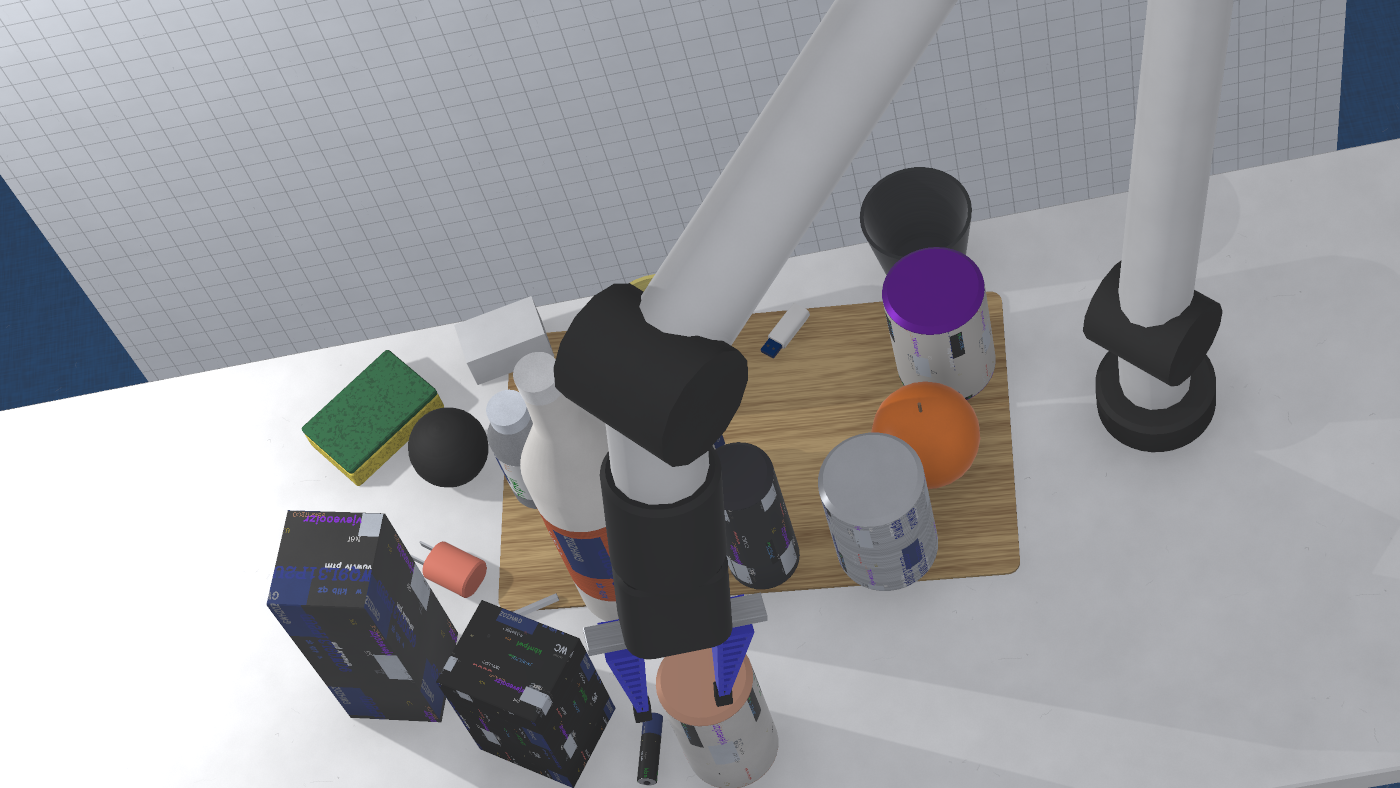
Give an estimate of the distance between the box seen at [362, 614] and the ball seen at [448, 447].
Approximately 0.24 meters.
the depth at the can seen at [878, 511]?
Approximately 1.75 meters.
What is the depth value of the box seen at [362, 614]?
Approximately 1.69 meters.
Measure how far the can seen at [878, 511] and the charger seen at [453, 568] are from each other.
Approximately 0.34 meters.
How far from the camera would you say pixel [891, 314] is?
Approximately 1.83 meters.
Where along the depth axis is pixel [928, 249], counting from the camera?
Approximately 1.85 meters.
